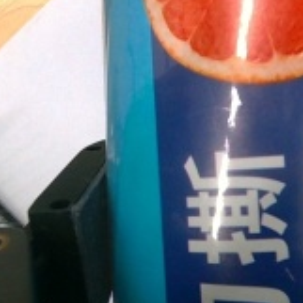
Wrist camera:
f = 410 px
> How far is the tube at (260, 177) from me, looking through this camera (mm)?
About 62 millimeters
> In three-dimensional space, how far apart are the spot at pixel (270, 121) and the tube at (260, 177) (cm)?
About 0.9 centimeters
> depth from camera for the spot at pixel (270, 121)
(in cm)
About 6.2 centimeters
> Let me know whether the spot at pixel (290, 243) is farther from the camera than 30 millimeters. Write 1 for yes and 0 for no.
1
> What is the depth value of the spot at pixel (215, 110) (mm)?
About 64 millimeters
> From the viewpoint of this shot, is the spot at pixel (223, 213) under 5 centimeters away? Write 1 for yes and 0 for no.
0
